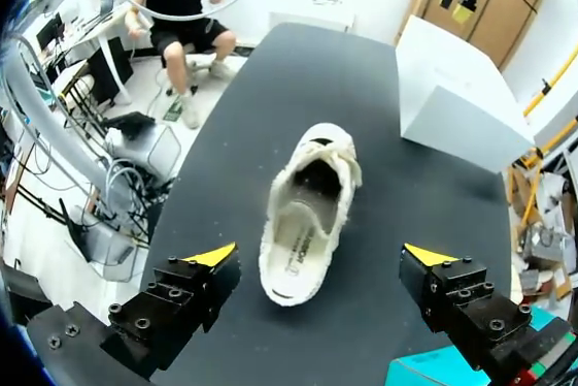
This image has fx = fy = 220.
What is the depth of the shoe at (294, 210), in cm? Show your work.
True span ≈ 8.2 cm
Edges: (269, 200), (341, 228)
Span in the image = √((341 - 269)² + (228 - 200)²) = 77 px
Depth = focal length · true span / span in the image = 220 · 8.2 / 77 = 23.4 cm
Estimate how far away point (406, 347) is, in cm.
22.7
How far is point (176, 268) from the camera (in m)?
0.067
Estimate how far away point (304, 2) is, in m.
1.017
